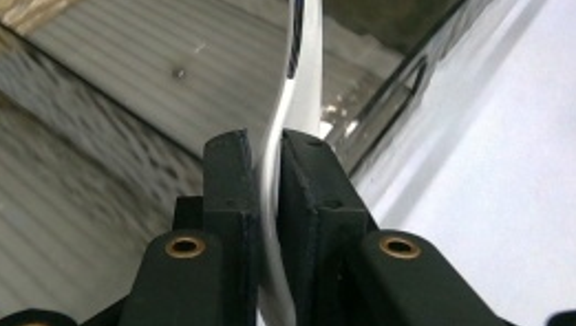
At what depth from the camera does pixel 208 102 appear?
0.921 feet

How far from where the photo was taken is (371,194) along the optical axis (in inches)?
9.99

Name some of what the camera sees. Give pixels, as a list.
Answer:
- spoon (294, 98)

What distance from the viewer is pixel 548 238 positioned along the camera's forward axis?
0.814ft

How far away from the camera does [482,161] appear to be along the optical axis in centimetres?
27.1

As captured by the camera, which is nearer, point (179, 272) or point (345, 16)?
point (179, 272)

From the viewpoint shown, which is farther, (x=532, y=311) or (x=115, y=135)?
(x=532, y=311)

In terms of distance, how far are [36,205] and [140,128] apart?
96 millimetres

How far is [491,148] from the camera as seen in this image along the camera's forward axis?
27.6 cm

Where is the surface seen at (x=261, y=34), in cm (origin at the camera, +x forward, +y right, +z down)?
(31.6, -1.8, -8.6)

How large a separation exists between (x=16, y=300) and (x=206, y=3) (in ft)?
0.750

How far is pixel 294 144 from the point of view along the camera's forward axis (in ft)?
0.319

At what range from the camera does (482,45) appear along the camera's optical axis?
0.324 metres

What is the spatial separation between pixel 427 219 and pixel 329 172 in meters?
0.172

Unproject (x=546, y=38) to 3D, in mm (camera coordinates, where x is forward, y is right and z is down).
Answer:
(331, 165, -81)

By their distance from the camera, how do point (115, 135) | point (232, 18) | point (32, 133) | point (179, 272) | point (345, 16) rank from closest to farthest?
1. point (179, 272)
2. point (115, 135)
3. point (32, 133)
4. point (345, 16)
5. point (232, 18)

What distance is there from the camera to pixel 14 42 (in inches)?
8.02

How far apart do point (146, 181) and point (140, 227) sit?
0.026 m
